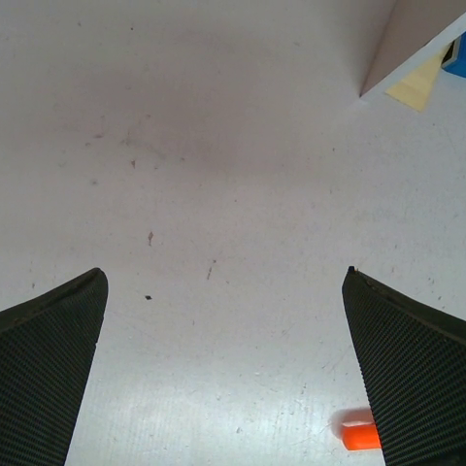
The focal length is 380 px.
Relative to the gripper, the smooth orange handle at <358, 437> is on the right.
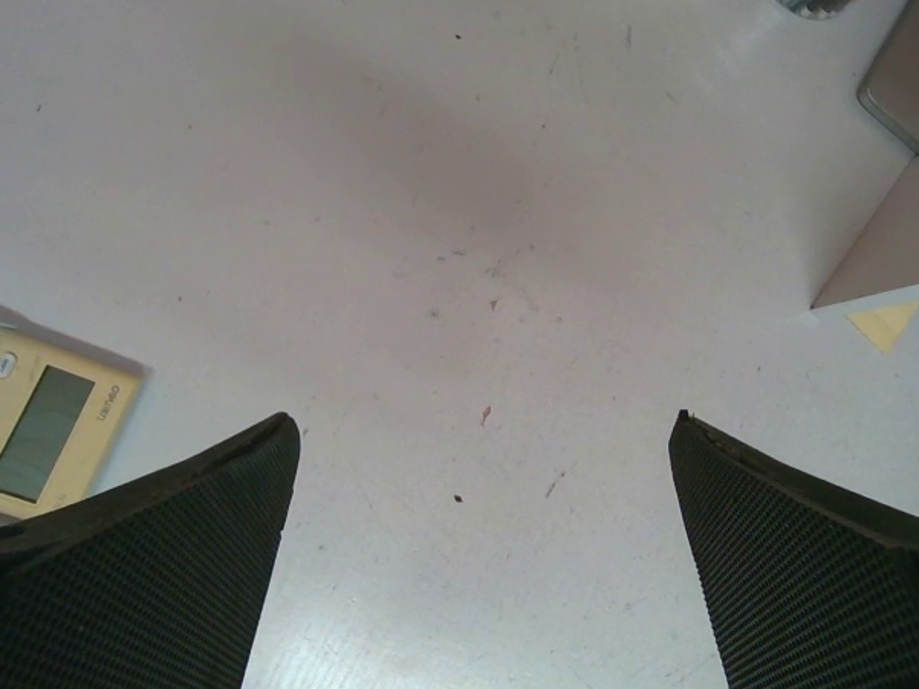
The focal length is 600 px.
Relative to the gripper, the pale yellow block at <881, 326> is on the right.
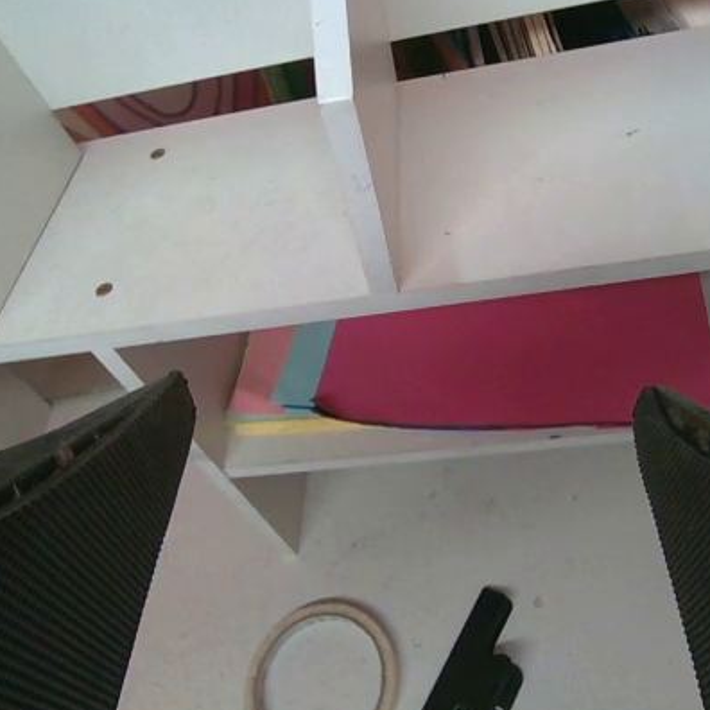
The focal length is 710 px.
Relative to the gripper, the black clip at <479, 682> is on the right.
